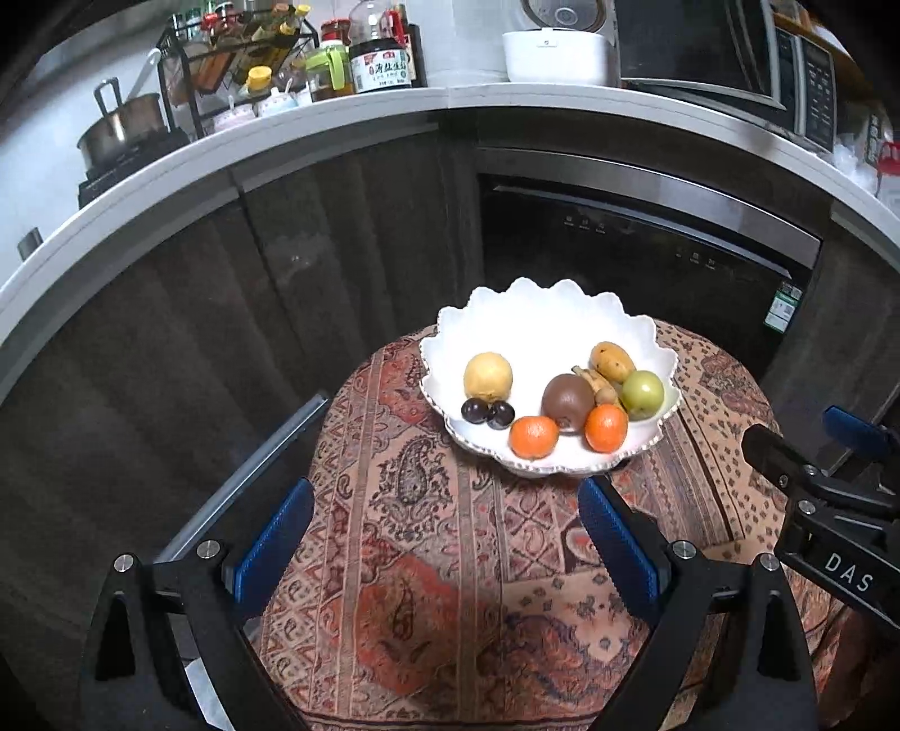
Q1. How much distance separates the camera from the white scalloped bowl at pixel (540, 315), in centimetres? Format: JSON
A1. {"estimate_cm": 44.3}

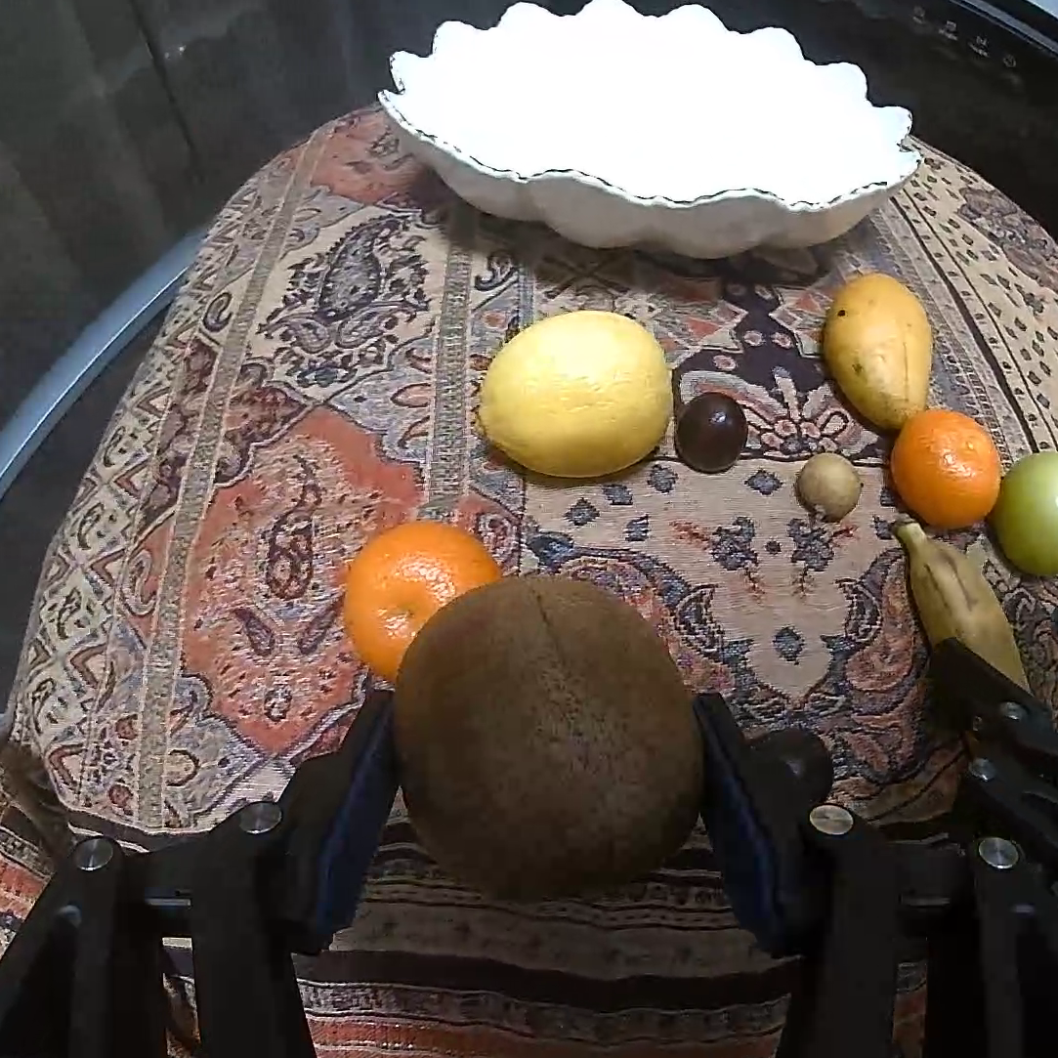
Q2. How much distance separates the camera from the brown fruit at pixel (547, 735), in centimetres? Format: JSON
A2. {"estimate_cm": 8.8}

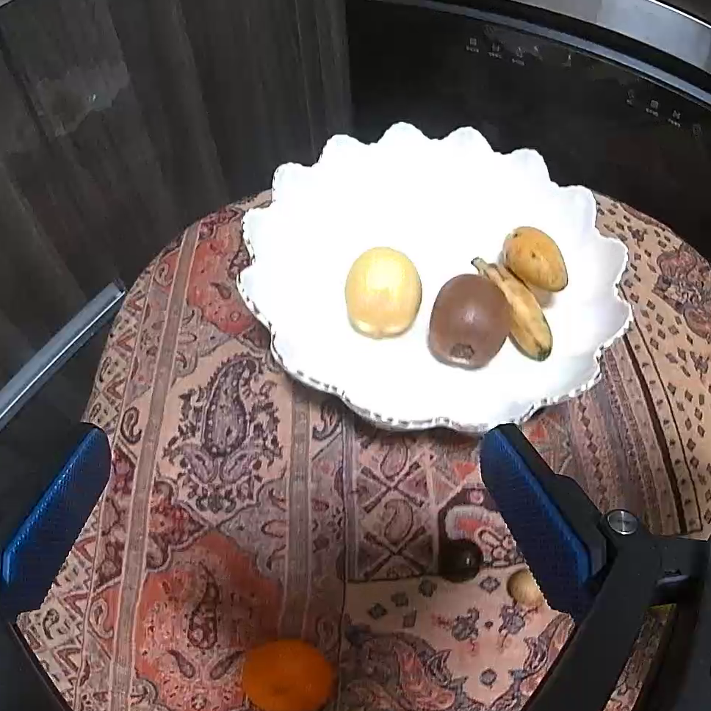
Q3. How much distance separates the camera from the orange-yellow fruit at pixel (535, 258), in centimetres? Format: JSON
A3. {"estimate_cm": 29.6}

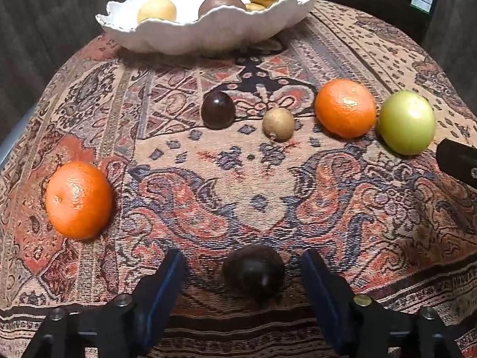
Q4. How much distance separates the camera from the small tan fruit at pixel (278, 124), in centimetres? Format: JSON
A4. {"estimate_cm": 15.4}

